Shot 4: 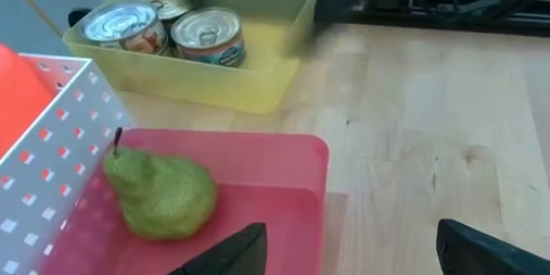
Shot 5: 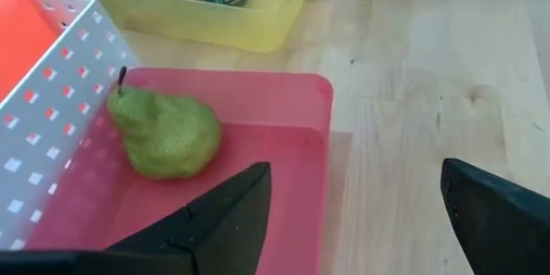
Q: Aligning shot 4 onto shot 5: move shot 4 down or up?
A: up
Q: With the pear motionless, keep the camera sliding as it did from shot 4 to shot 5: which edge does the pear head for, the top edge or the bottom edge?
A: the top edge
